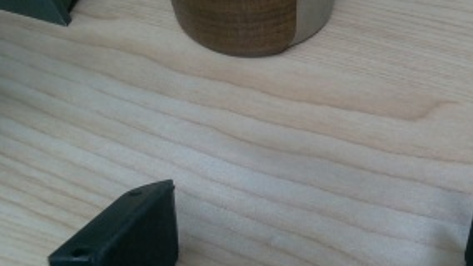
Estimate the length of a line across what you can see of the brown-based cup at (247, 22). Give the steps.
Physical size ≈ 5.6 cm
Edges: (179, 22), (327, 22)
Apparent size = 327 − 179 = 148 px
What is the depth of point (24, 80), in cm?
13.3
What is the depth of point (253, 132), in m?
0.121
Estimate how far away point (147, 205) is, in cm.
7.5
